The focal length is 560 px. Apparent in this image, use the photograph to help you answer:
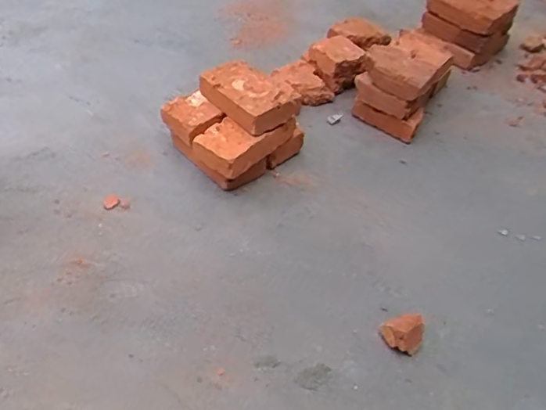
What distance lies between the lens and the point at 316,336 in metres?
0.883

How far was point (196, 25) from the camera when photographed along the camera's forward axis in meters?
1.583

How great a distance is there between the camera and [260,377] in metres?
0.829

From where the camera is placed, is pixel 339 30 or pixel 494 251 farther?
pixel 339 30

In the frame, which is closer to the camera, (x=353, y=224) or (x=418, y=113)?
(x=353, y=224)

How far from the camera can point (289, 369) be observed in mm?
838

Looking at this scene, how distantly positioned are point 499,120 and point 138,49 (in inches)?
36.53

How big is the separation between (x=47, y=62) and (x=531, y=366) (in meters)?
1.241

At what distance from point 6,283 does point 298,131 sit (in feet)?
2.036

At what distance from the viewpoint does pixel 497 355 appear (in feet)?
2.932

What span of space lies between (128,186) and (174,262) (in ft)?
0.736

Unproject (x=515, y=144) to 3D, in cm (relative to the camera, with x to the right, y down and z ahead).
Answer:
(56.6, -14.2, 130.9)

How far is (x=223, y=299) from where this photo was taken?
0.917 m

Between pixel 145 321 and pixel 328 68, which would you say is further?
pixel 328 68

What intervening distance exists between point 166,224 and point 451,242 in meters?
0.532

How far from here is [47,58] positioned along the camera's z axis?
1390 mm

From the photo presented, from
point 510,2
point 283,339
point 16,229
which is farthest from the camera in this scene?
point 510,2

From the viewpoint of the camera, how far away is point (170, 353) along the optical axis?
844 millimetres

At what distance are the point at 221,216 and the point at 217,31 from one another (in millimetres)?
733

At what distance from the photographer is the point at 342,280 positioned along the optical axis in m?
0.963

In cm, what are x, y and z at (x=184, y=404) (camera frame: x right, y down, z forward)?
(-12.4, 28.1, 79.1)

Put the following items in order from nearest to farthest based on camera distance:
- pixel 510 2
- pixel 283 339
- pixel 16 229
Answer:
1. pixel 283 339
2. pixel 16 229
3. pixel 510 2

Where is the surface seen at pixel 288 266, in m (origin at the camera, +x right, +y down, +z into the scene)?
(0.027, 0.108, 0.981)
